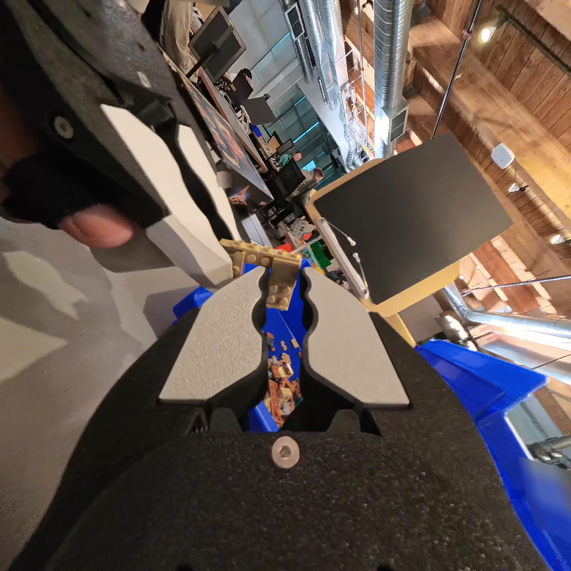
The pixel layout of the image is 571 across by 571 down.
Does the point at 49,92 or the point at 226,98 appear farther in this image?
the point at 226,98

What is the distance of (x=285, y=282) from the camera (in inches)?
5.64

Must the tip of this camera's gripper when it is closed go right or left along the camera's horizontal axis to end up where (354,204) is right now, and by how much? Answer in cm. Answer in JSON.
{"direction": "right", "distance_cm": 16.5}

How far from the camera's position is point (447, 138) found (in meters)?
0.613

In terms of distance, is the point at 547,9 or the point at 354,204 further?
the point at 547,9

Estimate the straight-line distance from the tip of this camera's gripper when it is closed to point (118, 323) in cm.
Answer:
13.9

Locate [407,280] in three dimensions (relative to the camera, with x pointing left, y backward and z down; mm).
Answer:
(-275, -540, -12)

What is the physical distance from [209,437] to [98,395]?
14.4cm

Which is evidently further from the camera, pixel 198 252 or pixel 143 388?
pixel 198 252

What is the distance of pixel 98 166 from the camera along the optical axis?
0.270 feet

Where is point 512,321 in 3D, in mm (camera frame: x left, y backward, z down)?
(-3650, -3856, 577)

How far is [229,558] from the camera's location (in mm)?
37

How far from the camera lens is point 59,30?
7.5cm

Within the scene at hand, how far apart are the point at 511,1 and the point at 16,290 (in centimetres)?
410.1

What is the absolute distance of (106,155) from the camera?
80 millimetres

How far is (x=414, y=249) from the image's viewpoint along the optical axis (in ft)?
1.800

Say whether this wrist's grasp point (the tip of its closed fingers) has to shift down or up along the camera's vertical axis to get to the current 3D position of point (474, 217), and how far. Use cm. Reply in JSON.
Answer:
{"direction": "up", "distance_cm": 15.4}

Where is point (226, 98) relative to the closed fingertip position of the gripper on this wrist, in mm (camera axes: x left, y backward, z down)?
(726, -2819, -2300)

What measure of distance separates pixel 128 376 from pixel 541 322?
15.372 feet

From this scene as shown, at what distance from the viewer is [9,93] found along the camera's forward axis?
7.2cm

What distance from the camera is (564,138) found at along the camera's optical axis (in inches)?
97.96

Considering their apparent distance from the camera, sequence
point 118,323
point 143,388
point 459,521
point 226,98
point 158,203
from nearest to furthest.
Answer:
1. point 459,521
2. point 143,388
3. point 158,203
4. point 118,323
5. point 226,98

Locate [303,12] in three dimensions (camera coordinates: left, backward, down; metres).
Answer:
(-0.360, -4.794, -5.454)

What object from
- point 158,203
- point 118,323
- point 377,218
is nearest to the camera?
point 158,203

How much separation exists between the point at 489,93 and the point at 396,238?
12.429 feet

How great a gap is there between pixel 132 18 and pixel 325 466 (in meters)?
0.194

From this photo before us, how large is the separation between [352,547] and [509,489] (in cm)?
27.6
